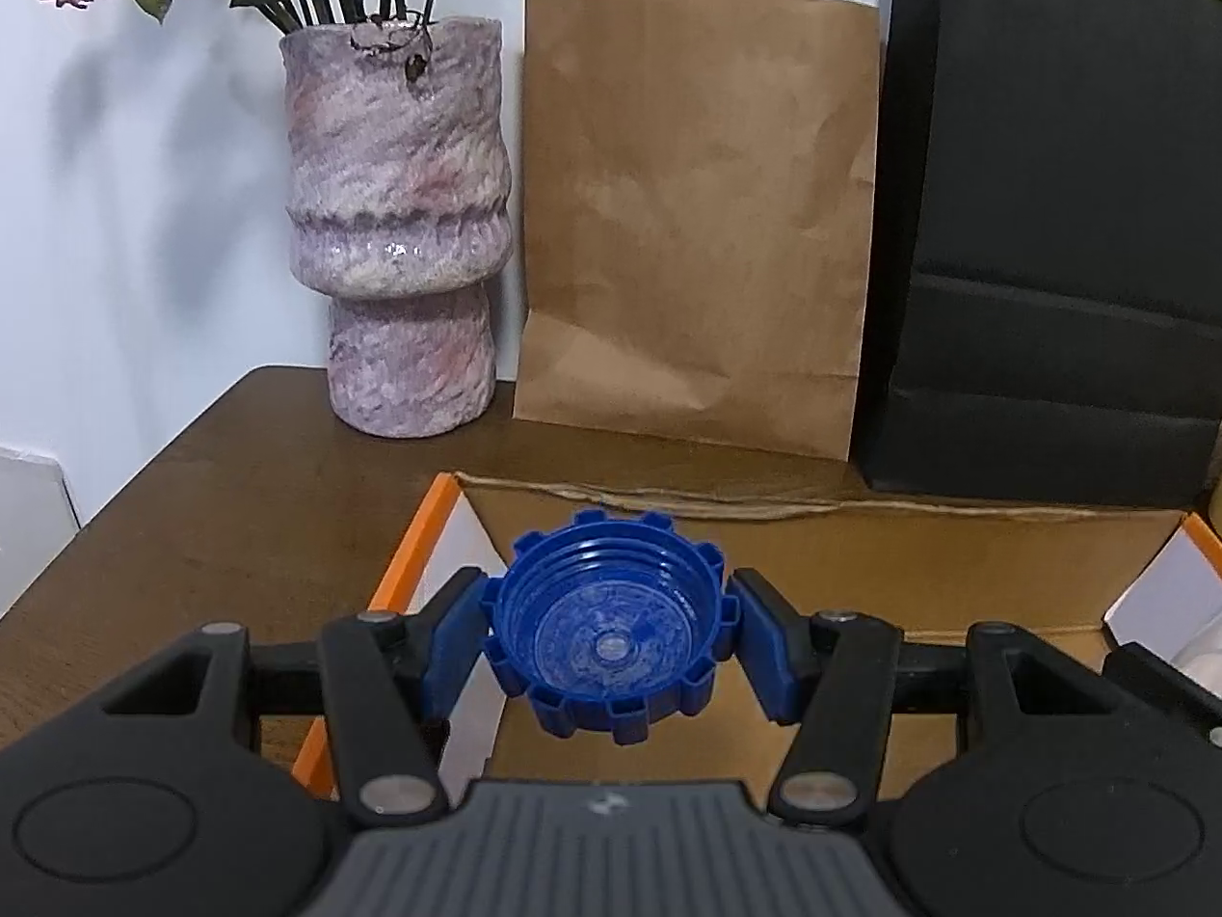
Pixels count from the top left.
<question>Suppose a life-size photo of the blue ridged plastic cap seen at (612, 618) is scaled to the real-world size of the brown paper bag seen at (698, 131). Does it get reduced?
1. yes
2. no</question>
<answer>2</answer>
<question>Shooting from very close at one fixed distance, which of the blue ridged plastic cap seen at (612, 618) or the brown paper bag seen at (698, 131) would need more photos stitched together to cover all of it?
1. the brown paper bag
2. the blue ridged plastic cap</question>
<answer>1</answer>
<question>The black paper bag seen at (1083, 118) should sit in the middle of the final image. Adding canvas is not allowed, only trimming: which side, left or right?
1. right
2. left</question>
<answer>2</answer>
